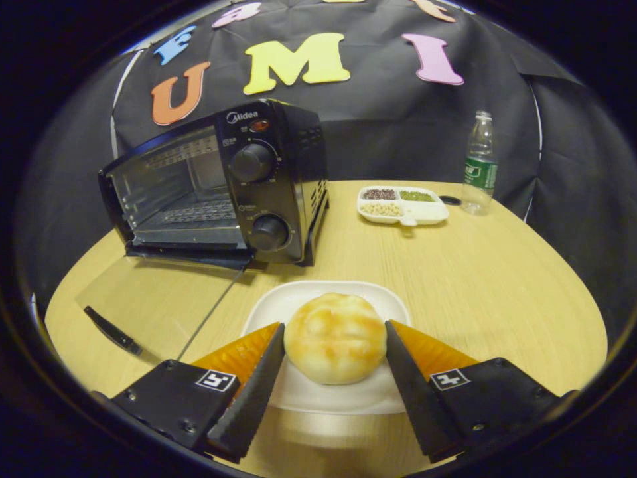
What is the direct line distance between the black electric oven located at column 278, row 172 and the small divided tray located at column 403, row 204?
252 mm

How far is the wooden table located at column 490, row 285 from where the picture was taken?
172 mm

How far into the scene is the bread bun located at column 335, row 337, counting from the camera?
109 mm

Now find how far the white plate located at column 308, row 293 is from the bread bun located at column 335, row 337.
100 mm

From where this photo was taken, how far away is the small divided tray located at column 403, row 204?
349 mm

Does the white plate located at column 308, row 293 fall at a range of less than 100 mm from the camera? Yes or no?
No

